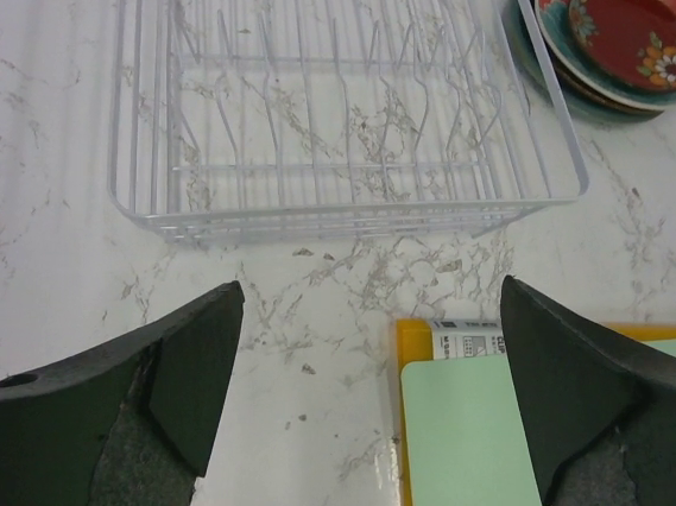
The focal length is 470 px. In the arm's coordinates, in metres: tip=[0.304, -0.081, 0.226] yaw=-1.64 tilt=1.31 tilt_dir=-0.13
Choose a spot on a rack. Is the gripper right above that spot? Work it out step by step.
Rack: pixel (309, 93)
Where the gripper would land: (307, 378)
Error right in the picture ~ -0.014 m
Error up in the picture ~ 0.255 m
Picture right, in the arm's axes = (cos(yaw), sin(yaw)) = (cos(-1.64), sin(-1.64)) = (-0.069, -0.998)
Picture up, in the arm's axes = (-sin(yaw), cos(yaw)) = (0.998, -0.069)
Move = error right * picture right + error up * picture up = -0.014 * (-0.069, -0.998) + 0.255 * (0.998, -0.069) = (0.255, -0.004) m
Goal = tip + move = (0.304, -0.081) + (0.255, -0.004) = (0.559, -0.085) m
Length of the move = sqrt(0.255**2 + (-0.004)**2) = 0.255 m
Lined up (within 0.02 m)? 0.255 >= 0.02, so no
